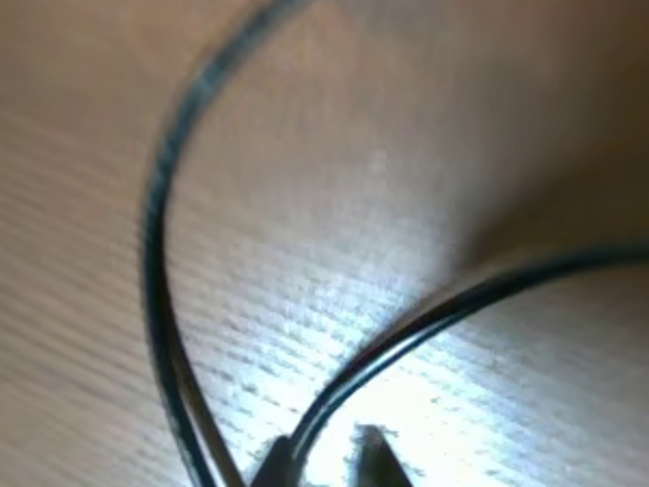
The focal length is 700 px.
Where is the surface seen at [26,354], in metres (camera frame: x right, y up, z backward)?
(-0.075, -0.028, -0.174)

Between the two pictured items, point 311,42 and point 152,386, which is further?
point 152,386

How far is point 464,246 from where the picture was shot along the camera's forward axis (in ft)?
0.453

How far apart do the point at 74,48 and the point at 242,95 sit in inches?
1.74

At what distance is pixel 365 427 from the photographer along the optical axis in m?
0.149

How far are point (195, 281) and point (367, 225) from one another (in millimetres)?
42

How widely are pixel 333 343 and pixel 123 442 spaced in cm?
6.0

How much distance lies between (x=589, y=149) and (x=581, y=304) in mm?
29

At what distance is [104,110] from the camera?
0.524ft

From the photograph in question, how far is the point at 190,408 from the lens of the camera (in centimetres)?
16.1

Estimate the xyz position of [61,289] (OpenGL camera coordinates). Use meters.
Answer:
(-0.064, -0.011, -0.169)

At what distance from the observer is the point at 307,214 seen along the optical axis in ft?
0.484

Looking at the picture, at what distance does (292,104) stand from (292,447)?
0.244 feet

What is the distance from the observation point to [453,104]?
0.445 ft

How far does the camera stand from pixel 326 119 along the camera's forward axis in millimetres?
144

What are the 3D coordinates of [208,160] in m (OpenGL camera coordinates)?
(-0.025, 0.018, -0.153)

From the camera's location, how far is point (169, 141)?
6.12 inches

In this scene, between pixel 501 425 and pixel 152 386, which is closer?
pixel 501 425

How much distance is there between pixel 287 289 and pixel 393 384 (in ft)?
0.098

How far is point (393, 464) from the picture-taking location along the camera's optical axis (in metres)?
0.082
